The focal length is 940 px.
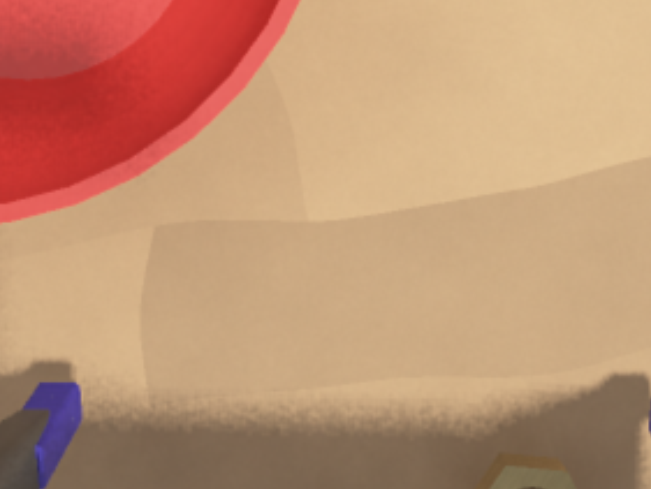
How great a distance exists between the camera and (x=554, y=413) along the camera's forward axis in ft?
0.60

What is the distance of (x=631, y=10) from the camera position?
180 mm

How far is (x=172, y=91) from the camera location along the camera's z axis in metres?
0.17

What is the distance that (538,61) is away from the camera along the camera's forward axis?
18.1 centimetres

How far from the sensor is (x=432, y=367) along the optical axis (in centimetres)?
18.3

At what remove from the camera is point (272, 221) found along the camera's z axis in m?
0.18

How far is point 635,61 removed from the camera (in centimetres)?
18.0
